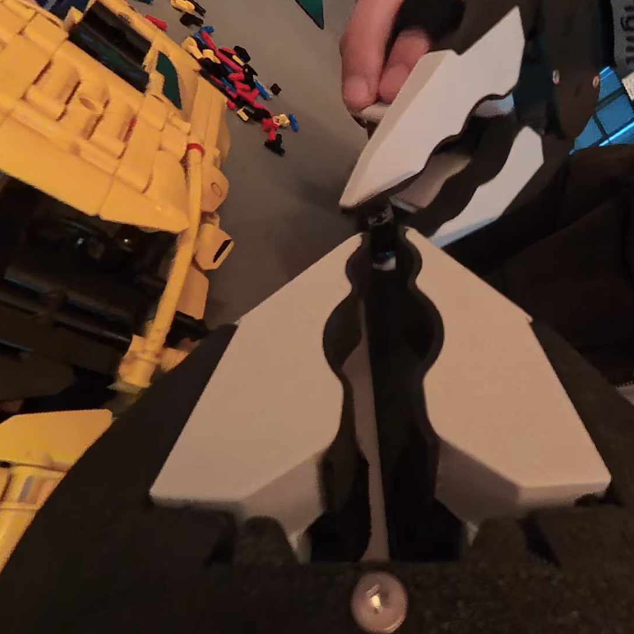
Q: Compared with pixel <372, 544>, is pixel <412, 440> farther from the camera? Reply YES or NO.
A: YES
Q: Is pixel <369, 112> more distant from the camera than 440 mm? Reply YES or NO.
A: NO
Q: What's the camera depth reading for pixel <50, 14>? Measure in millimeters. Tell me briefly.
A: From the viewpoint of this photo, pixel <50, 14> is 144 mm away.
Q: what depth is pixel <197, 252> at
Measure in millimeters. Tell me briefly.
A: The camera sees pixel <197, 252> at a depth of 176 mm.
Q: Of the two, pixel <236, 234> and pixel <130, 290>, which is closest to the camera? Tell me briefly.
A: Between pixel <236, 234> and pixel <130, 290>, the one more in the foreground is pixel <130, 290>.
Q: What is the direct line distance between pixel <236, 234> and pixel <197, 252>? Measure in millimeters. Tell me briefly.
A: The Euclidean distance from pixel <236, 234> to pixel <197, 252> measures 97 mm.
Q: Next, the distance between pixel <412, 440> and pixel <369, 112>. Measure in millimeters. Tell me briefly.
A: The distance of pixel <412, 440> from pixel <369, 112> is about 175 mm.
